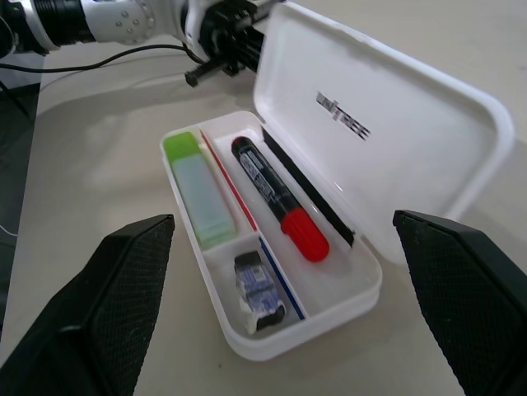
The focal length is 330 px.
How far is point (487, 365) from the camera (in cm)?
6.2
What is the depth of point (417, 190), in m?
0.179
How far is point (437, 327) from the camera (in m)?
0.078
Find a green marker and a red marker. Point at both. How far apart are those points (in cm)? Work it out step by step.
Green marker: pixel (211, 219), depth: about 23.6 cm
Red marker: pixel (297, 224), depth: about 21.6 cm
Gap in the image plane: about 6.0 cm
Depth gap = 23.6 - 21.6 = 2.0 cm
Total distance = sqrt(gap in the image plane^2 + depth gap^2) = sqrt(6.0^2 + 2.0^2) = 6.3 cm
